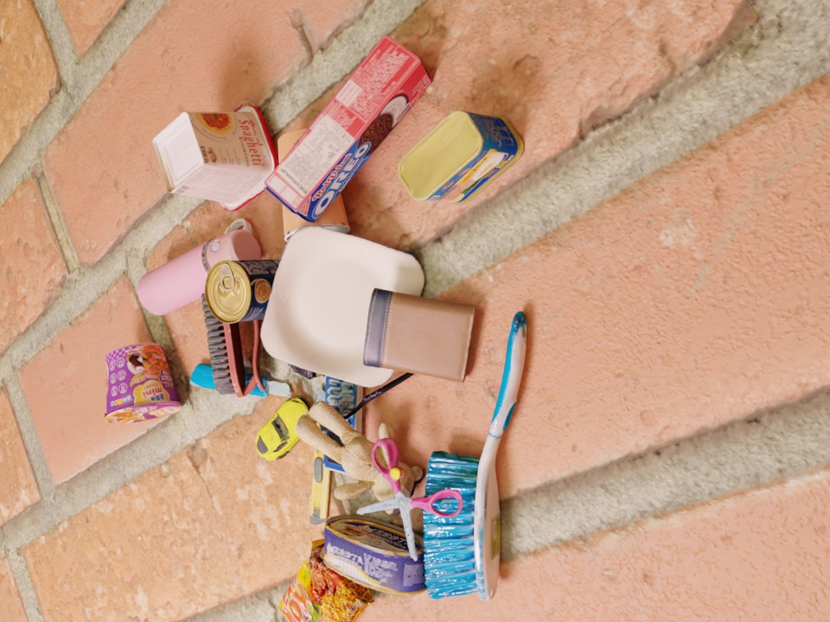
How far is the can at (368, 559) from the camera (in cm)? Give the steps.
Edges: (323, 538), (424, 569)
Real size parallel to the image plane ~ 12.1 cm
Apparent size = sqrt((424 - 323)**2 + (569 - 538)**2) = 106 px
Focal length ~ 790 px
Depth = focal length * real size / apparent size = 790 * 12.1 / 106 = 90.2 cm
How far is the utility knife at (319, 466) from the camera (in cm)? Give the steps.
Edges: (324, 382), (316, 525)
Real size parallel to the image plane ~ 18.1 cm
Apparent size = sqrt((324 - 316)**2 + (525 - 382)**2) = 143 px
Depth = focal length * real size / apparent size = 790 * 18.1 / 143 = 100.0 cm
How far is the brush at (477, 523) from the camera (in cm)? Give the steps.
Edges: (519, 310), (484, 600)
Real size parallel to the image plane ~ 30.9 cm
Apparent size = sqrt((519 - 484)**2 + (600 - 310)**2) = 292 px
Depth = focal length * real size / apparent size = 790 * 30.9 / 292 = 83.6 cm
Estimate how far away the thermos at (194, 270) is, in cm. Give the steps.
Edges: (141, 305), (256, 237)
Real size parallel to the image plane ~ 18.1 cm
Apparent size = sqrt((256 - 141)**2 + (305 - 237)**2) = 134 px
Depth = focal length * real size / apparent size = 790 * 18.1 / 134 = 106.7 cm
